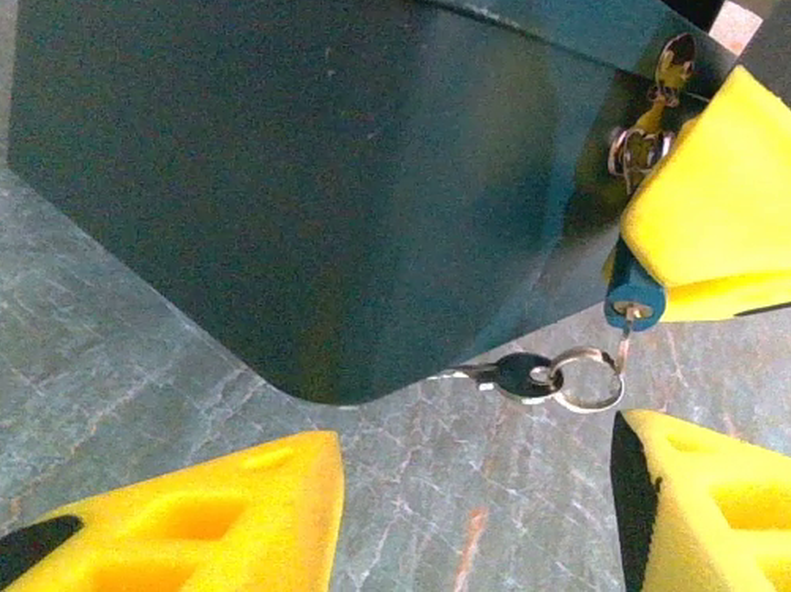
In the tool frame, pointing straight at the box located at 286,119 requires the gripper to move up.
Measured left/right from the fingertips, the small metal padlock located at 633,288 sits 3 cm to the right.
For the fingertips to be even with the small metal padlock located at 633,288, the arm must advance 3 cm.
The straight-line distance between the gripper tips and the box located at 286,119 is 5 cm.
